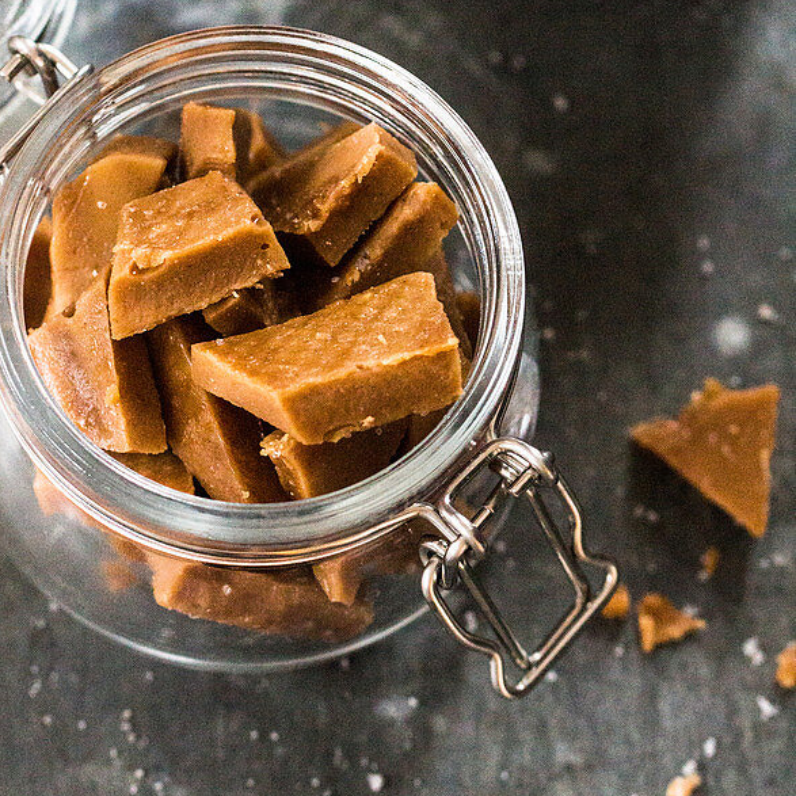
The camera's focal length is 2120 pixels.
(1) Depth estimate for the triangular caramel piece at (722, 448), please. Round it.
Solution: about 45 centimeters
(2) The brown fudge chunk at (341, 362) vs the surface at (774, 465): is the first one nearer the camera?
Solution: yes
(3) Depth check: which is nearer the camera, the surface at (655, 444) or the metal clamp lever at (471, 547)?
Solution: the metal clamp lever at (471, 547)
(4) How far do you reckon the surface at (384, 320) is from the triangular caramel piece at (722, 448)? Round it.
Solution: about 12 centimeters
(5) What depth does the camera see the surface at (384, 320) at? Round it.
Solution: about 36 centimeters
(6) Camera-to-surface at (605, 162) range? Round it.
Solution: about 47 centimeters
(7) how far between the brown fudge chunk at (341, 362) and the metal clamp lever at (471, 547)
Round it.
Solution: about 4 centimeters
